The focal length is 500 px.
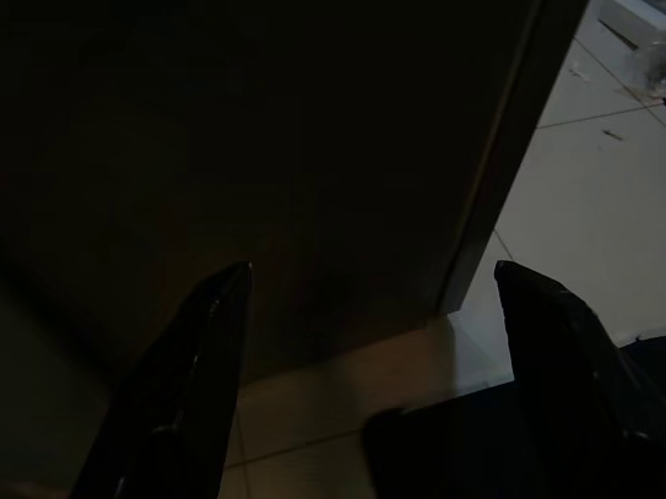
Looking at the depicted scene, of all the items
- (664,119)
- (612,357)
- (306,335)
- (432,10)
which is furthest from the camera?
(664,119)

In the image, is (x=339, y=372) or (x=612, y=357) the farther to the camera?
(x=339, y=372)

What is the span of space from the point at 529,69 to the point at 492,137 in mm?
81

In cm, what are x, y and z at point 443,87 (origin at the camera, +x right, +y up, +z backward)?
(9.1, 13.4, -41.0)

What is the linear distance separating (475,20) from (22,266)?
15.95 inches

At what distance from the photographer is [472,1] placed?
1.145 feet

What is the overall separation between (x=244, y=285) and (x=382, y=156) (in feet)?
1.19

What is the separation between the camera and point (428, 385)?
82.6 cm

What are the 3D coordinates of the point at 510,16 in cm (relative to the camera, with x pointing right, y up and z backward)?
(13.5, 17.7, -37.2)

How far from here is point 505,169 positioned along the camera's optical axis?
0.55 m

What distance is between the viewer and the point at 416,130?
1.453ft

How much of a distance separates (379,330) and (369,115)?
0.48m

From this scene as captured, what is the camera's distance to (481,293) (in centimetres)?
90.9

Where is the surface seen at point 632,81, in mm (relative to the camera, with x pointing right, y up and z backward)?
(784, 440, -1277)

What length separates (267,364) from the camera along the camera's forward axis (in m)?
0.79

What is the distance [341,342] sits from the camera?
816 mm

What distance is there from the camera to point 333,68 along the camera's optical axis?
353mm

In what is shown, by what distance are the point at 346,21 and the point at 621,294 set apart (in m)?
0.81

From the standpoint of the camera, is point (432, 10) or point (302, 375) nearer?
point (432, 10)

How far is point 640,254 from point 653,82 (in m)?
0.59

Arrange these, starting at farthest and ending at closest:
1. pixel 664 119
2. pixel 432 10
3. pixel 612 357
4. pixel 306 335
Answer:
1. pixel 664 119
2. pixel 306 335
3. pixel 432 10
4. pixel 612 357

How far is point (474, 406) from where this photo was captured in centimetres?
80.3
